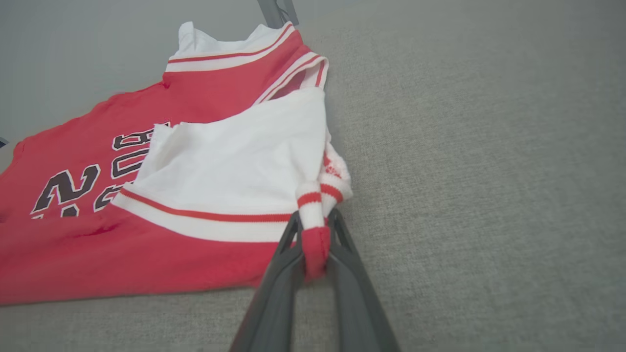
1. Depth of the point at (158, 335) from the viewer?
0.118m.
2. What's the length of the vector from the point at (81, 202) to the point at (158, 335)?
0.136m.
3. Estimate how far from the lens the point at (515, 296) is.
0.089m.
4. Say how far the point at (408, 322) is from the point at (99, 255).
0.167m.
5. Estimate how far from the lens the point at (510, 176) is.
0.113m.
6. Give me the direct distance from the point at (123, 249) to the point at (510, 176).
0.206m.
